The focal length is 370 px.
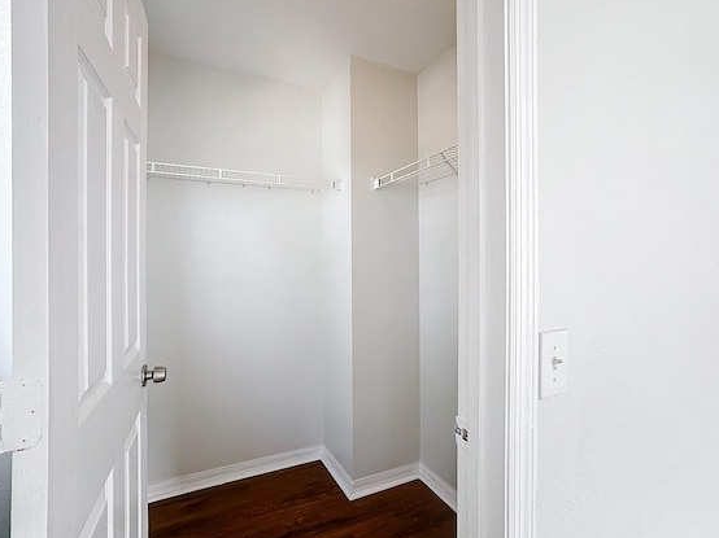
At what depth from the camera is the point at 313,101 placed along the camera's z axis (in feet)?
7.91

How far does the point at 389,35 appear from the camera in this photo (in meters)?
1.90

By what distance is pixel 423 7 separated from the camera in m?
1.69

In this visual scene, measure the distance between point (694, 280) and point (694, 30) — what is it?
0.60m

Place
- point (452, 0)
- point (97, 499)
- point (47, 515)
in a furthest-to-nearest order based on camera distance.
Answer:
point (452, 0), point (97, 499), point (47, 515)

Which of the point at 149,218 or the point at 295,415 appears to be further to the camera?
the point at 295,415

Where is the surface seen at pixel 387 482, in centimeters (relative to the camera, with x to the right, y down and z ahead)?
(16, 122, 216)

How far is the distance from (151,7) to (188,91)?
46 centimetres

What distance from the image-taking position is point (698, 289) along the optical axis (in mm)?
930

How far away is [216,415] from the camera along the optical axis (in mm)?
2189

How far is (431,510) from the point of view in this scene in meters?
1.96

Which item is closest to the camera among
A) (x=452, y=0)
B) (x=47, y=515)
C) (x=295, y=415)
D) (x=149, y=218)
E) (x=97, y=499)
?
(x=47, y=515)

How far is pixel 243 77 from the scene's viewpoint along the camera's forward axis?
7.28 ft

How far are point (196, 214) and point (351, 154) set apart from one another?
0.94m

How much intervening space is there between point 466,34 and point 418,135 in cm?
157

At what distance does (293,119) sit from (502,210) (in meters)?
2.02

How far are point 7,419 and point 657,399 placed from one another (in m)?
1.19

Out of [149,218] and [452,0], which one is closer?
[452,0]

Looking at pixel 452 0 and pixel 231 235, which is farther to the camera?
pixel 231 235

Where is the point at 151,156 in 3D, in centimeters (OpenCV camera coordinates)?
(-112, -61, 198)

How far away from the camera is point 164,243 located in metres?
2.04

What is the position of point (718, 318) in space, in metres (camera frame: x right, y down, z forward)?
(0.92, 0.13, 0.97)

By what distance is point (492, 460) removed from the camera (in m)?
0.69
